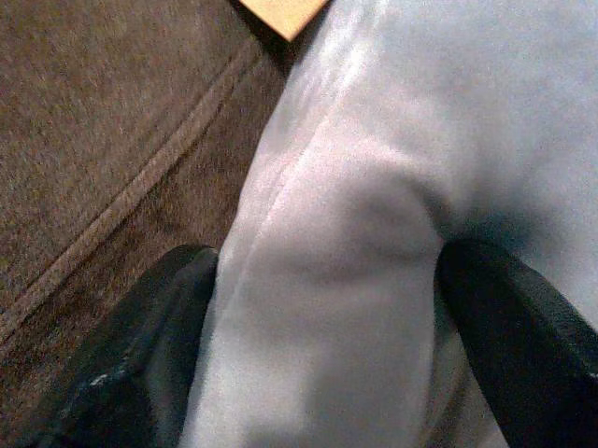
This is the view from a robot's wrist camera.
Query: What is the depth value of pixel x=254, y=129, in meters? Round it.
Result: Roughly 0.12m
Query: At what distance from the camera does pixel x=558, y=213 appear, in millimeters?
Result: Roughly 89mm
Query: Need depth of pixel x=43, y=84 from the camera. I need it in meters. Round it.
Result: Roughly 0.11m
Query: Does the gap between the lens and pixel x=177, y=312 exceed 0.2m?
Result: No
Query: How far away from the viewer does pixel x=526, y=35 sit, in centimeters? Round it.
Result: Roughly 8cm
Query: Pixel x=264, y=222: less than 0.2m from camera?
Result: Yes
